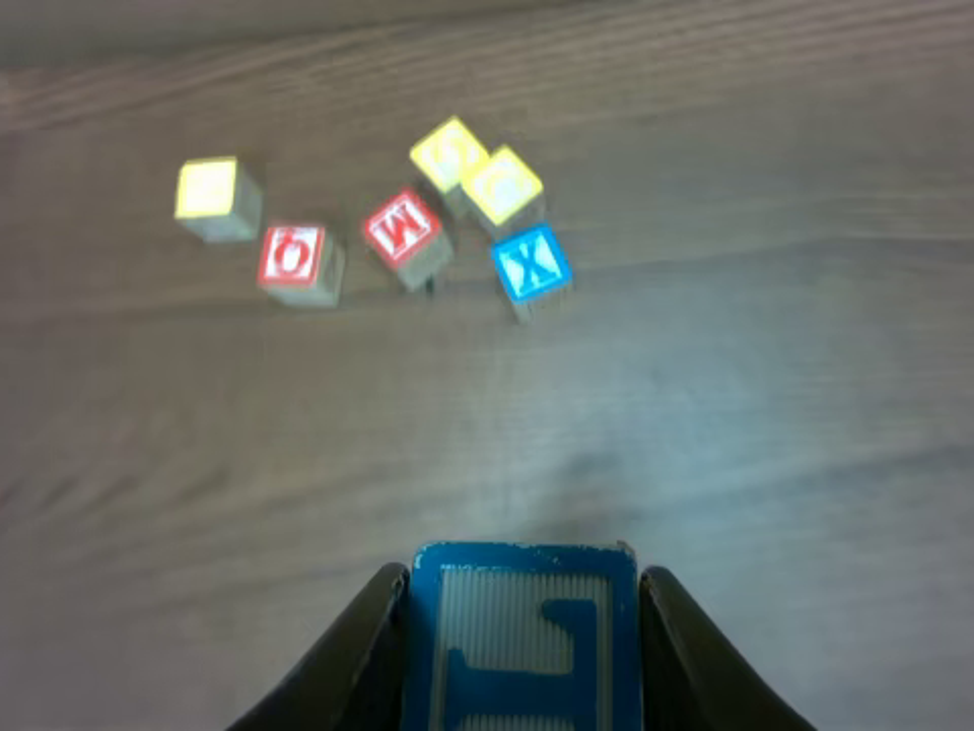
Query: For my lab report, what is the width of the red-marked wooden cube seen at (408,240)? Don't use digits.
Result: four centimetres
Query: what depth is the red-marked wooden cube seen at (408,240) at
Don't use digits.
Result: thirty-one centimetres
Query: From where this photo was taken, how far away is the yellow-faced wooden cube seen at (218,193)? Don't use digits.
Result: thirty-three centimetres
